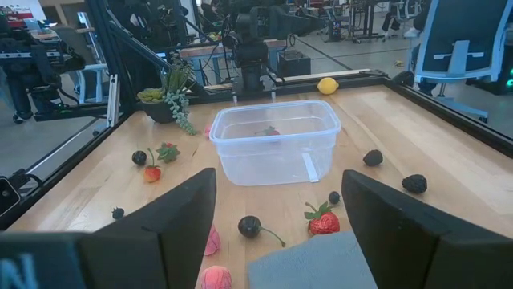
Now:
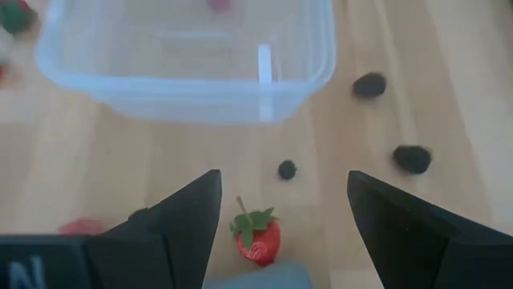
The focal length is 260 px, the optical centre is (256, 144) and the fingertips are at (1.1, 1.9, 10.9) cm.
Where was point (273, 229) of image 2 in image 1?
[332, 212]
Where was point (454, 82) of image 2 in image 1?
[427, 153]
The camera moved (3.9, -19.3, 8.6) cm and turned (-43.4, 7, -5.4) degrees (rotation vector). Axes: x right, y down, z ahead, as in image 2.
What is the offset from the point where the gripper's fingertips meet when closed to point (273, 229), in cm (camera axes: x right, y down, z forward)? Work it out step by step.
In image 1: (332, 212)
Lens distortion: small
With the camera's turn undone = (332, 212) rotated by (43.4, -7, 5.4) degrees = (305, 9)
Disparity in y = 9 - 229 = -220 px
Pixels from centre = 9 - 144 = -135 px
Depth = (focal length × move down - pixels from centre × move ahead) / disparity = (260 × (-19.3) - (-135) × 8.6) / (-220) = (-5018 - (-1161)) / (-220) = -3857 / (-220) = 17.5 cm
Right of the camera = (x - centre x) × depth / focal length = (273 - 256) × 17.5 / 260 = 1.1 cm
Down from the camera = (y - centre y) × depth / focal length = (229 - 144) × 17.5 / 260 = 5.7 cm
From the fingertips = (right, down, depth) - fingertips = (1.1, 5.7, 17.5) - (1.1, 1.9, 10.9) = (0.0, 3.8, 6.6) cm
Between the fingers? no
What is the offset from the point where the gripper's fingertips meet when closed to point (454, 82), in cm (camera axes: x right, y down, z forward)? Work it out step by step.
In image 1: (427, 153)
Lens distortion: small
With the camera's turn undone = (427, 153) rotated by (43.4, -7, 5.4) degrees = (433, -54)
Disparity in y = -54 - 82 = -136 px
Pixels from centre = -54 - 144 = -198 px
Depth = (focal length × move down - pixels from centre × move ahead) / disparity = (260 × (-19.3) - (-198) × 8.6) / (-136) = (-5018 - (-1702.8)) / (-136) = -3315.2 / (-136) = 24.4 cm
Right of the camera ≈ 18.8 cm
Down from the camera ≈ -5.9 cm
From the fingertips = (right, down, depth) - fingertips = (18.8, -5.9, 24.4) - (1.1, 1.9, 10.9) = (17.7, -7.8, 13.5) cm
Between the fingers? no
